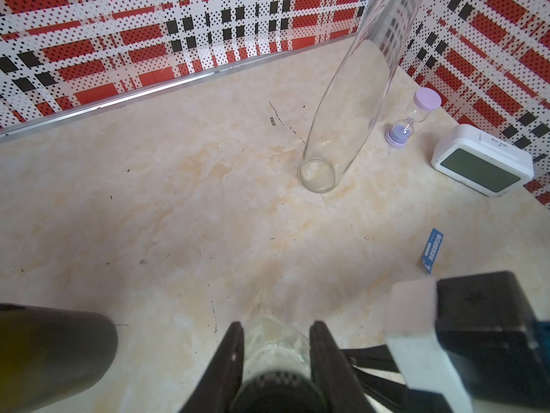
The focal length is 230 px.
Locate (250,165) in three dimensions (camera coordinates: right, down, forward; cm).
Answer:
(-4.2, -6.7, 40.5)

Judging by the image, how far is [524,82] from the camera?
0.437 m

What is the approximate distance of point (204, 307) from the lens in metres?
0.307

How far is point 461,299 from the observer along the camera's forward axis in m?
0.085

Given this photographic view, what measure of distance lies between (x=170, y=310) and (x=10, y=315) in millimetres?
154

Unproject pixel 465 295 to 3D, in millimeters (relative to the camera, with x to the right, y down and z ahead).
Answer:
(70, 31, 86)

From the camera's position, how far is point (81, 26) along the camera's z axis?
363mm

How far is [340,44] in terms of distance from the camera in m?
0.582

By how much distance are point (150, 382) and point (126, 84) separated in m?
0.489

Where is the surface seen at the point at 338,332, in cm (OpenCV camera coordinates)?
(8.5, 15.9, 31.3)

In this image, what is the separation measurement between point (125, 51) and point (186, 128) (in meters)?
0.174

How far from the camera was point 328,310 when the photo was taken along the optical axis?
32.3 cm

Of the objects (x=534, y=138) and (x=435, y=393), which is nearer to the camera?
(x=435, y=393)

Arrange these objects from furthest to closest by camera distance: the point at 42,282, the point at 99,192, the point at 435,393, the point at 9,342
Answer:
the point at 99,192
the point at 42,282
the point at 9,342
the point at 435,393

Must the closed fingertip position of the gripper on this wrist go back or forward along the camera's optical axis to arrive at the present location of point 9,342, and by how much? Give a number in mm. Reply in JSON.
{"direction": "forward", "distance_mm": 59}

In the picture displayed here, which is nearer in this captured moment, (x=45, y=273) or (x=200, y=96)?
(x=45, y=273)

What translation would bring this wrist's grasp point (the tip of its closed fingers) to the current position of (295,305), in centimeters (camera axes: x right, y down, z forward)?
(2.8, 7.8, 22.5)

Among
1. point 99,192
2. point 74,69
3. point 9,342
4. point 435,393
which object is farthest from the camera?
point 74,69

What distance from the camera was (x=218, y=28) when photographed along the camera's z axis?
1.564 feet

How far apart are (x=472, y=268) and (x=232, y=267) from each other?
1.258ft

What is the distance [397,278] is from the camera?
1.161 feet

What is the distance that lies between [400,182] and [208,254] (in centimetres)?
35.7

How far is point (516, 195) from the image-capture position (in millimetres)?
449

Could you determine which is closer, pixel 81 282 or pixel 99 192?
pixel 81 282

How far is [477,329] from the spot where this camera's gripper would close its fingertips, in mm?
69

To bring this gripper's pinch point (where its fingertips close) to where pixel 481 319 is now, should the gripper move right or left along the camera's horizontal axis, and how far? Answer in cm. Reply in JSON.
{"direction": "right", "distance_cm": 6.6}

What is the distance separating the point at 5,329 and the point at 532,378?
272mm
